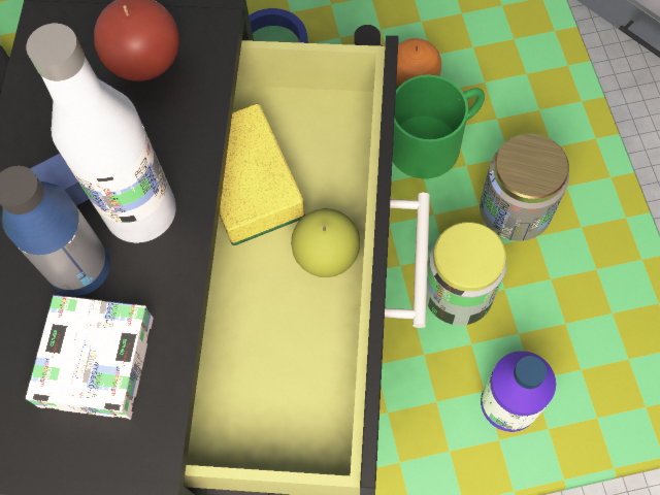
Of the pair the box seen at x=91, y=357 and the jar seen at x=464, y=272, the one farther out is the jar.
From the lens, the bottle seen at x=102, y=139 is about 0.595 meters away.
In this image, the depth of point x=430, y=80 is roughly 1.067 meters.
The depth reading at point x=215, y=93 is 0.787 meters.
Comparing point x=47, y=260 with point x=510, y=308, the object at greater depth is point x=510, y=308.
